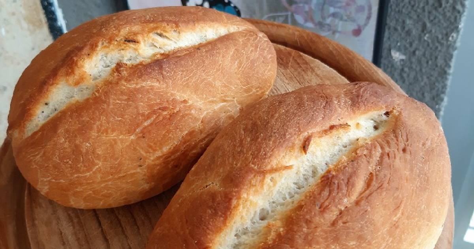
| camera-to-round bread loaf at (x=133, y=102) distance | 42.7 cm |
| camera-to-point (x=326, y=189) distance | 37.4 cm |
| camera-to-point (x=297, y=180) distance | 38.7 cm |
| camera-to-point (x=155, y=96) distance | 43.0 cm |
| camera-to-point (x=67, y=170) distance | 42.6 cm |
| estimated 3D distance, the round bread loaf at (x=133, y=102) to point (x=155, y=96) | 1.5 cm |
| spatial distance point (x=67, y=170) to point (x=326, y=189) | 17.3 cm |
